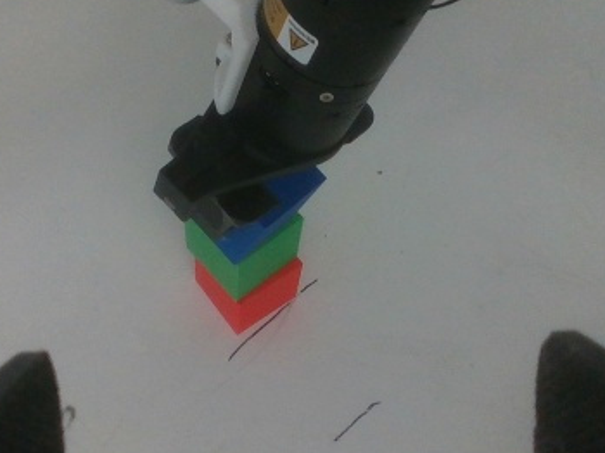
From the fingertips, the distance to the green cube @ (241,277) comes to 31.8 centimetres.
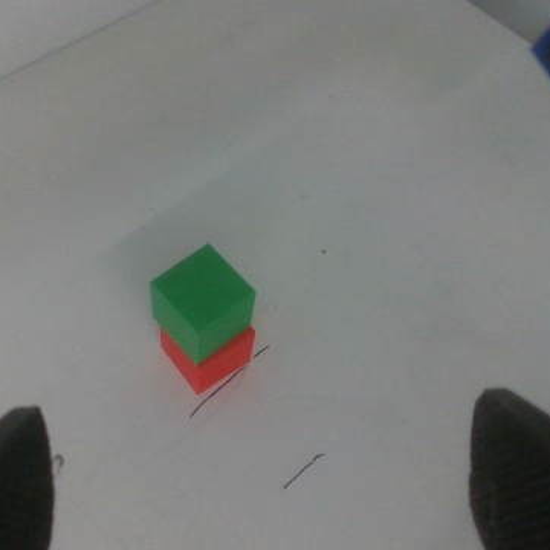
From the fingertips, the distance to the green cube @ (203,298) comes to 30.9 centimetres.
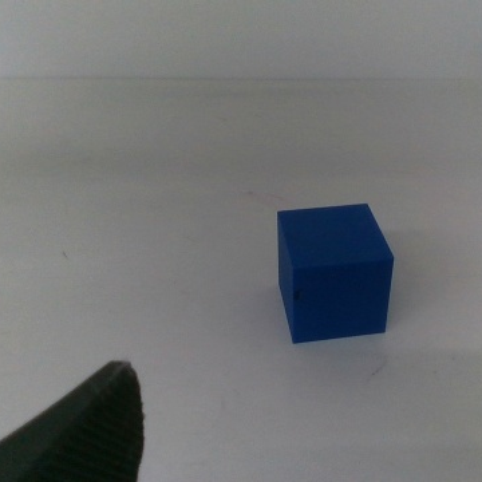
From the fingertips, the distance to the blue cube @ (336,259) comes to 17.2 centimetres.
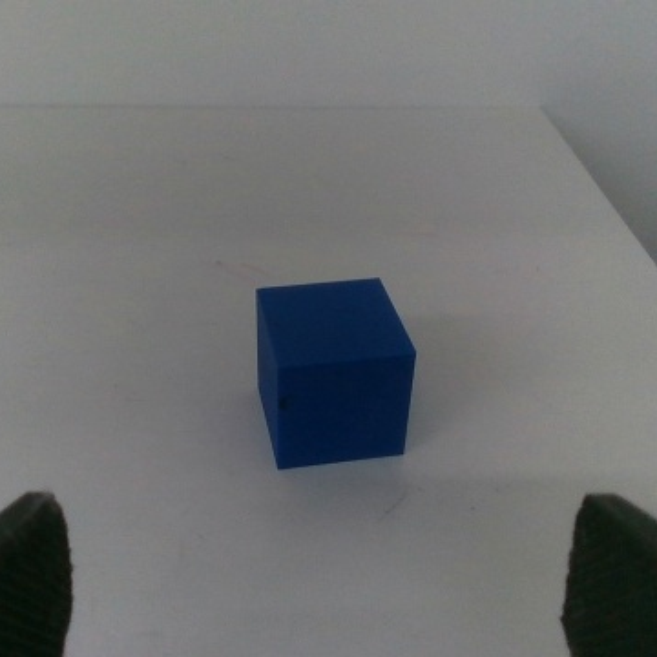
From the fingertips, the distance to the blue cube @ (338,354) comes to 17.0 centimetres.
